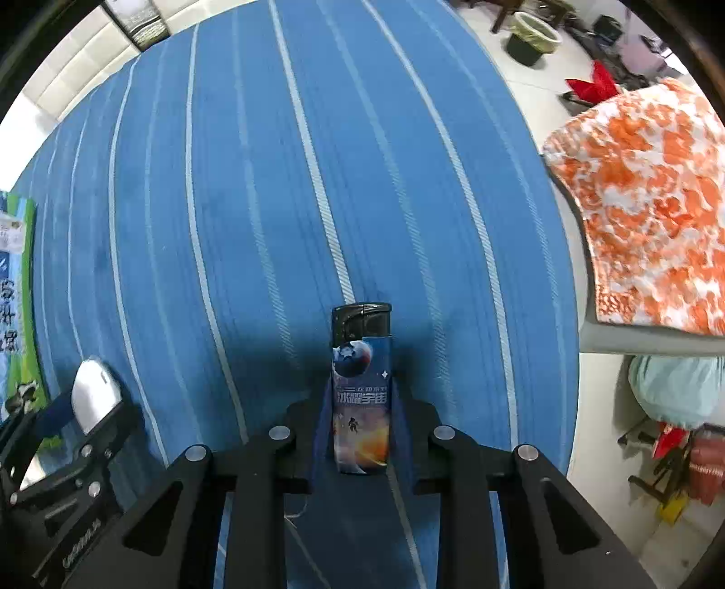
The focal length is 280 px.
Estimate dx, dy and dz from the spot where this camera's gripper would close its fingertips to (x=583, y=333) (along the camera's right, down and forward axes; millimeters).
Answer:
(431, 18, 282)

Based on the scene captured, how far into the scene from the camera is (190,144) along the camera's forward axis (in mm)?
118

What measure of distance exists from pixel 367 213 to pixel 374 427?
0.093 metres

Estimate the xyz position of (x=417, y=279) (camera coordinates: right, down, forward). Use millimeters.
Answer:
(25, -11, 120)

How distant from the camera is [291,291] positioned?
12.0 centimetres

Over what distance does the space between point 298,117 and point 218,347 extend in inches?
4.80

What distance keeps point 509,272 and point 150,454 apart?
24.2cm

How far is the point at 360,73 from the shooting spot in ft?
0.373

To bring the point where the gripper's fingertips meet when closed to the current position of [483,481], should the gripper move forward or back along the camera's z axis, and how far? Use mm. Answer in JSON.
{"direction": "back", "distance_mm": 74}

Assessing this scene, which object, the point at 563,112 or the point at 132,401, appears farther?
the point at 563,112

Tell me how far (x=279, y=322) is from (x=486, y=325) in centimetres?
9.5

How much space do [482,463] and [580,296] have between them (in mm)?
530

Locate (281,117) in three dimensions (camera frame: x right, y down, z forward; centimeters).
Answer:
(-4.1, -9.7, 11.6)

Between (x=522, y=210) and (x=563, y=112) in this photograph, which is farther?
(x=563, y=112)

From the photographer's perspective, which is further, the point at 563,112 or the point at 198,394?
the point at 563,112

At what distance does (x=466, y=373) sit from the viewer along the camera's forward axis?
0.399 ft

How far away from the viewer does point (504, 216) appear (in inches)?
4.64

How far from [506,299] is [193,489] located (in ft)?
0.463

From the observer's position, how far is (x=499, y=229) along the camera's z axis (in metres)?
0.118

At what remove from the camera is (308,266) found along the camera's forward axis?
0.393 ft

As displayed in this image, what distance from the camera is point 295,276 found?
12.0cm

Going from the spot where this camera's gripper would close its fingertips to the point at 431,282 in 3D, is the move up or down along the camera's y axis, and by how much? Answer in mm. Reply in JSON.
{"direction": "up", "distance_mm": 47}

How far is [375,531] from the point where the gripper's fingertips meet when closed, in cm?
10.2

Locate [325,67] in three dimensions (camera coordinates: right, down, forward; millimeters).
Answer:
(-20, -135, 114)

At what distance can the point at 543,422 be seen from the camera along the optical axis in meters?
0.122
